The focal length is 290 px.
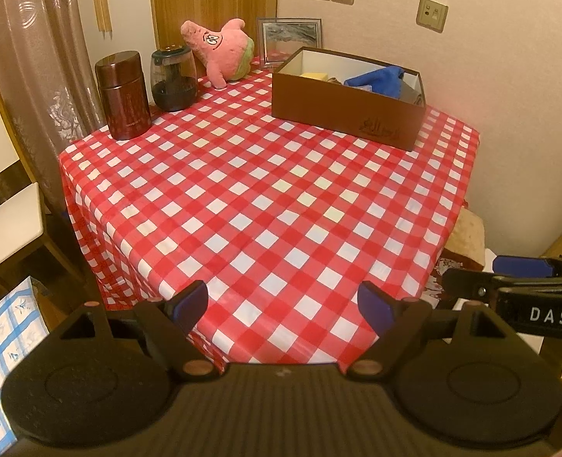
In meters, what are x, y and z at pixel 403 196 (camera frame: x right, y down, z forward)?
(0.226, -0.057, 0.496)

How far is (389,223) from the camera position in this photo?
1.492 feet

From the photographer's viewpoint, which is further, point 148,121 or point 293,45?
point 293,45

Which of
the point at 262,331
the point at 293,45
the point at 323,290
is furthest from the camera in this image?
the point at 293,45

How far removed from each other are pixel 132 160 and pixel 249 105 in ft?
1.066

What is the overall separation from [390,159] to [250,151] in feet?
0.959

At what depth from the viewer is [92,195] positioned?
0.465 meters

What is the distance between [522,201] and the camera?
2.271 ft

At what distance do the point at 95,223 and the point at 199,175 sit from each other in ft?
0.752

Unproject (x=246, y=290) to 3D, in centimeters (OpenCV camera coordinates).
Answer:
(-4.5, 8.2, 37.2)

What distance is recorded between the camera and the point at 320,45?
2.669 ft

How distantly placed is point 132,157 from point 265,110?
334 millimetres

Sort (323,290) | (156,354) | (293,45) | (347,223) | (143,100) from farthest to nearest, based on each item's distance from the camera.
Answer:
(293,45) > (143,100) > (347,223) > (323,290) > (156,354)

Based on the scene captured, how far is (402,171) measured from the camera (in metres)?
0.541

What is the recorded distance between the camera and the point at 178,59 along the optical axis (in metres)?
0.572

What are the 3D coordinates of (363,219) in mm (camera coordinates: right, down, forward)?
(135, -13, 460)

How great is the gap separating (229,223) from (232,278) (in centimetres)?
9.8

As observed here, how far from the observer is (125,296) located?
0.827m

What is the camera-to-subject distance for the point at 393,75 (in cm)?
61.7

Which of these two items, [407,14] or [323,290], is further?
[407,14]

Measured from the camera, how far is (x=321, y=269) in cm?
39.8

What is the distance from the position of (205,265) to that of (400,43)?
2.671 ft

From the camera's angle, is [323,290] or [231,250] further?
[231,250]
